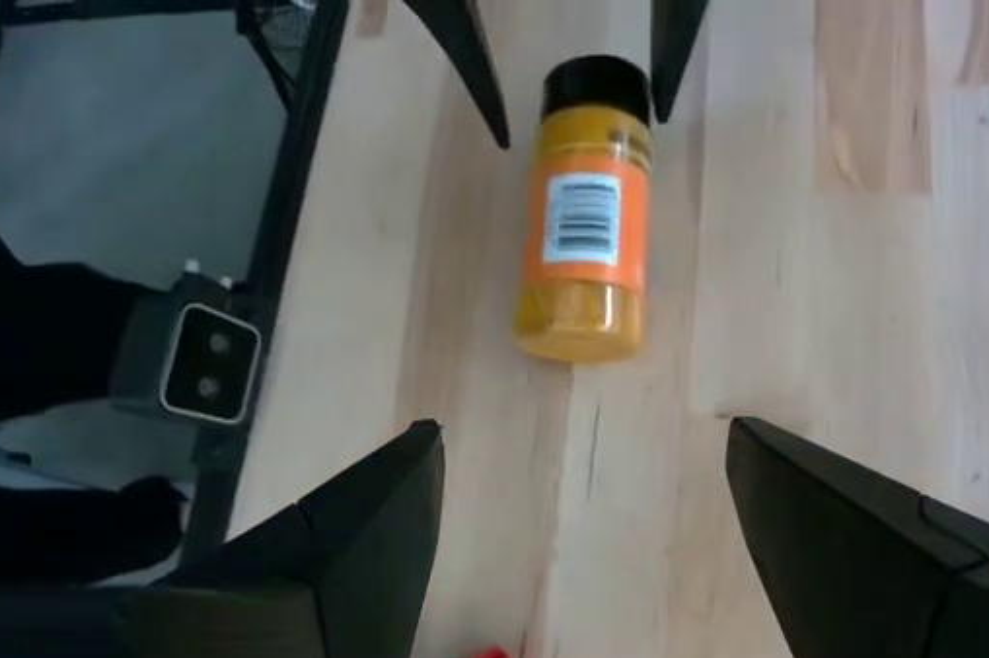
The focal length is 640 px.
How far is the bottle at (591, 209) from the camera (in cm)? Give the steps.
Physical size ≈ 4.1 cm
Edges: (531, 205), (647, 213)
Size in the image = √((647 − 531)² + (213 − 205)²) = 116 px
Distance from the camera = focal length × physical size / size in the image = 640 × 4.1 / 116 = 22.6 cm
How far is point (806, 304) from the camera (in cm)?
24.1
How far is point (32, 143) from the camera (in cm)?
152.9
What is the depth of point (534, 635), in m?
0.231
